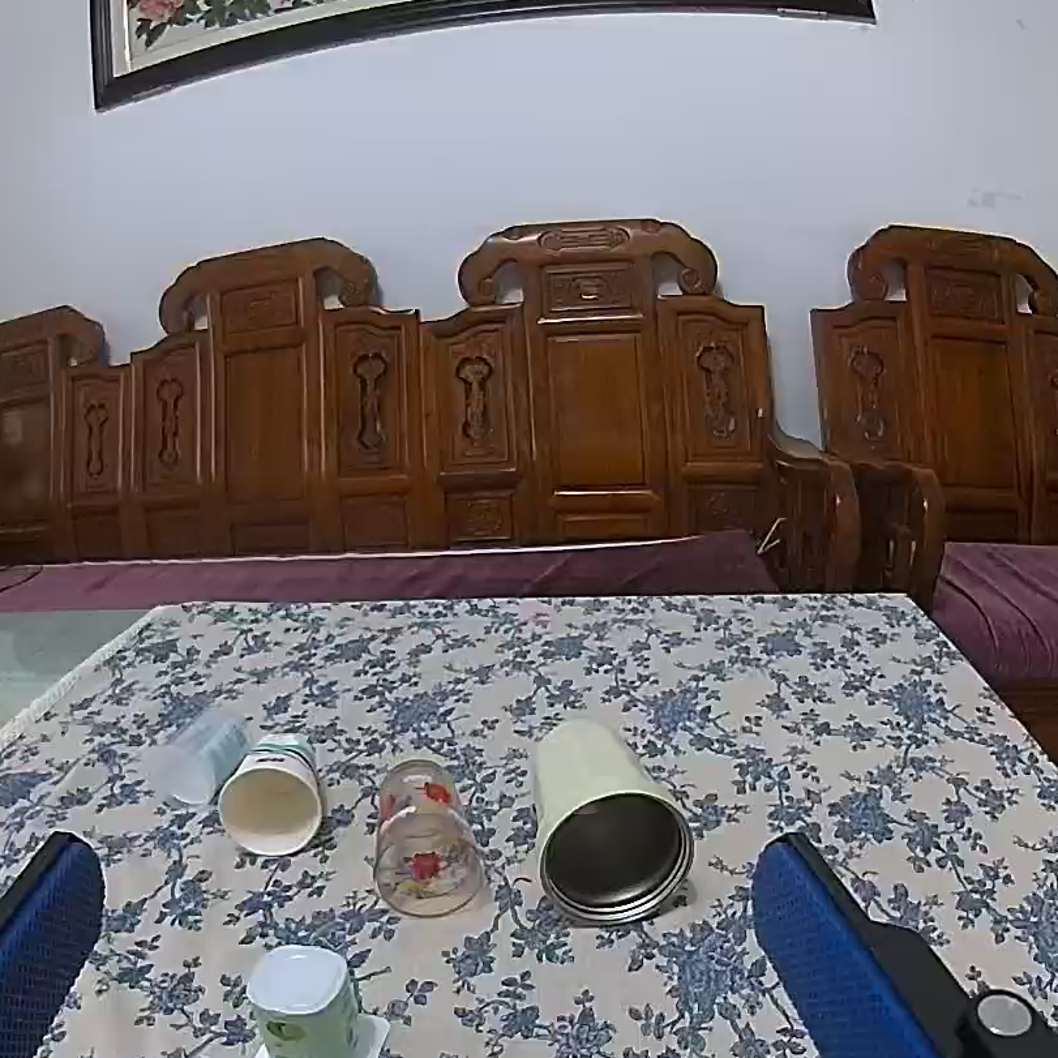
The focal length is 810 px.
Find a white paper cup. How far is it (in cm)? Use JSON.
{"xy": [275, 791], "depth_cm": 54.0}
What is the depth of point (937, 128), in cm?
120.6
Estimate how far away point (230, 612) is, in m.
1.037
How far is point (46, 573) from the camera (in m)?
1.761
